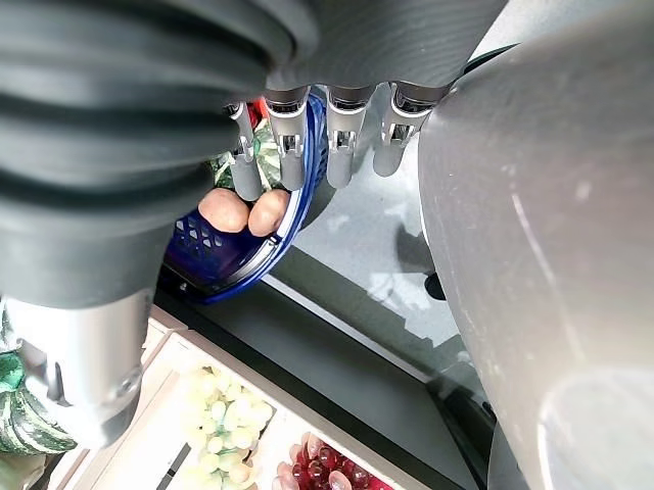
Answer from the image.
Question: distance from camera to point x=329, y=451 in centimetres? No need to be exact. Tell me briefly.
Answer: Close to 41 centimetres.

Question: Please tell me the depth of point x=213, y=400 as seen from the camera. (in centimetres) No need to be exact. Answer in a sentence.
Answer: It's about 46 centimetres away.

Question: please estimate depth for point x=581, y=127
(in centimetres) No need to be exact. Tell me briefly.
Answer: 8 centimetres from the camera.

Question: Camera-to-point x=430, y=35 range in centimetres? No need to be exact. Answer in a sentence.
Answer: The depth is 7 centimetres.

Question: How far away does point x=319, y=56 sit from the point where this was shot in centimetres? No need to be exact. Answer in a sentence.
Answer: I'd estimate 8 centimetres.

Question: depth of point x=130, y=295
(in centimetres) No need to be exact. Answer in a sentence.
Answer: Point x=130, y=295 sits about 6 centimetres away.

